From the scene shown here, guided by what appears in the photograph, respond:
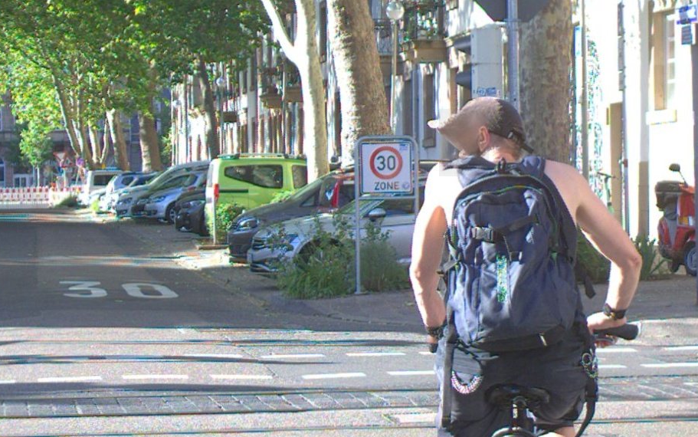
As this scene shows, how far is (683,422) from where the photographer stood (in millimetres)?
16690

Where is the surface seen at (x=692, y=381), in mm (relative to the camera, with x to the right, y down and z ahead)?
(2638, 1241, 20213)

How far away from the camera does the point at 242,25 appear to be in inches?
2920

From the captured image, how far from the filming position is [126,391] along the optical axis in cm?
1995

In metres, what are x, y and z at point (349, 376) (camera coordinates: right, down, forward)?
(0.01, 1.27, 21.16)

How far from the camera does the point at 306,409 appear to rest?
60.5 feet

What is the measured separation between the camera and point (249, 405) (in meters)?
18.6

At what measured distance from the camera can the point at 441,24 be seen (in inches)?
2499

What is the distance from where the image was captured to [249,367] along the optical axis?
22.0 m

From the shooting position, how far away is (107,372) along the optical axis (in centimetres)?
2146

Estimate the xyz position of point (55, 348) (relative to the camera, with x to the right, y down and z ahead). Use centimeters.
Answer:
(-272, 119, 2424)

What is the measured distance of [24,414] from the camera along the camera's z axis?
18116mm
